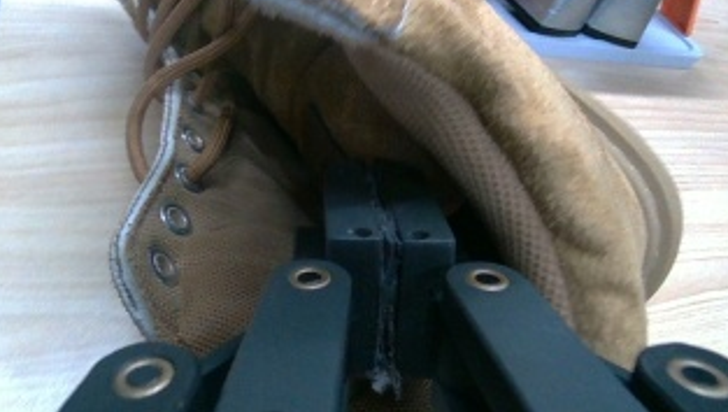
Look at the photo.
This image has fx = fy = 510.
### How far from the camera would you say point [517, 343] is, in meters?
0.064 m

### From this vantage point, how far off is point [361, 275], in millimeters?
85 mm

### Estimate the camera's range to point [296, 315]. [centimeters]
6.7 cm

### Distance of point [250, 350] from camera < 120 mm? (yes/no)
Yes

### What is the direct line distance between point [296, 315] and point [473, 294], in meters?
0.026 m

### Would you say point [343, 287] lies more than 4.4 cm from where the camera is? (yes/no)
Yes

